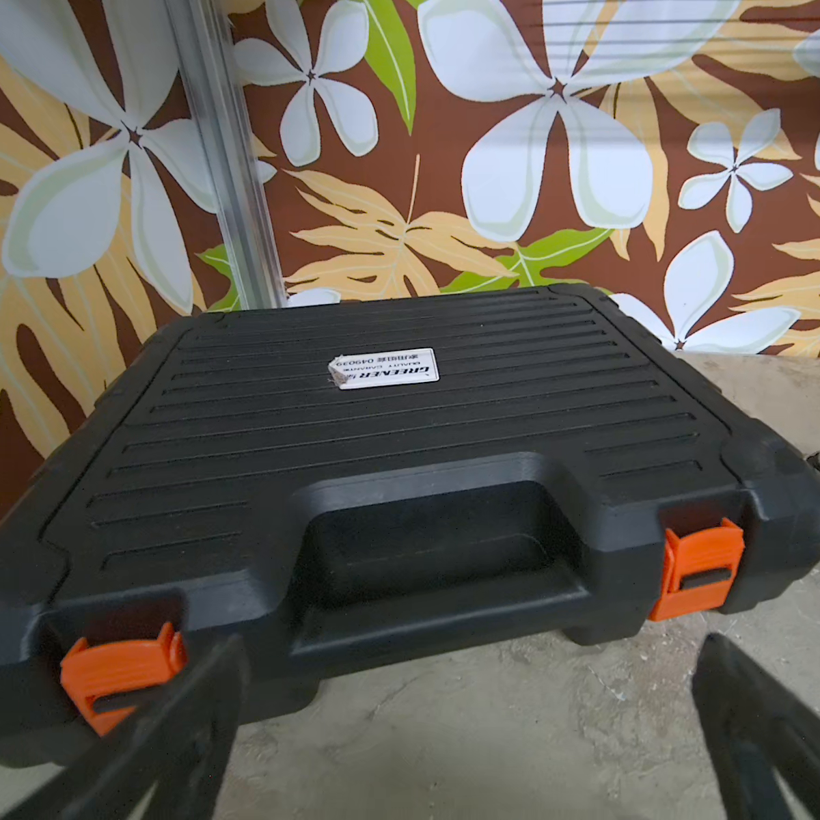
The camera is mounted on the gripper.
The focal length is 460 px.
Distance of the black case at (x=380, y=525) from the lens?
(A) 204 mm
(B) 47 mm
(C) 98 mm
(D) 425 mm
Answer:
A
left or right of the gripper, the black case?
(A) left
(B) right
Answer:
A
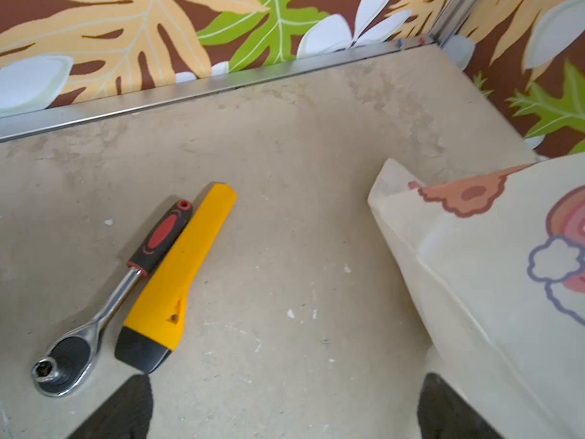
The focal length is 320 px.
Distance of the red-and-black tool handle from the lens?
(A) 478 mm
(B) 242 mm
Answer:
B
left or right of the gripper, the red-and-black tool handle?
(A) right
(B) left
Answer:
B
